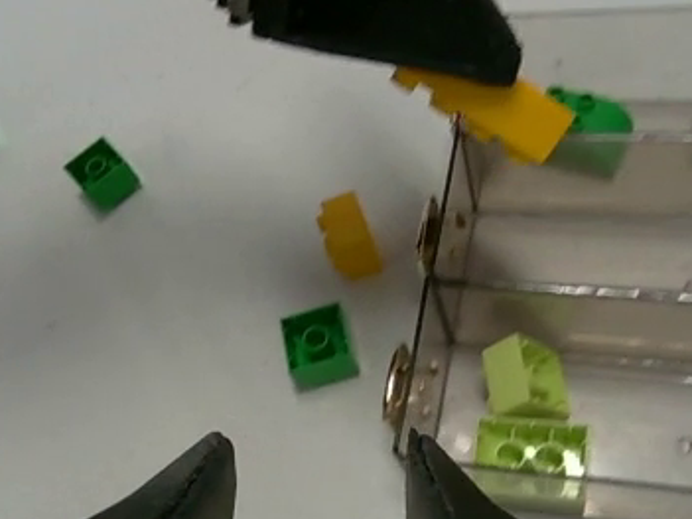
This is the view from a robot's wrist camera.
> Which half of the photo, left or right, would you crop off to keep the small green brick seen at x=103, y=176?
Right.
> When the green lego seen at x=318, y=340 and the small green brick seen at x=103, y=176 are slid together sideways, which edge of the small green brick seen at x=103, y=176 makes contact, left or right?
Right.
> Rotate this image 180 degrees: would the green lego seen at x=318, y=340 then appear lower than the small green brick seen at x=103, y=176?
No.
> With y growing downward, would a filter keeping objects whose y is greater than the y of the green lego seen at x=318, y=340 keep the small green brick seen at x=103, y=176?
No.
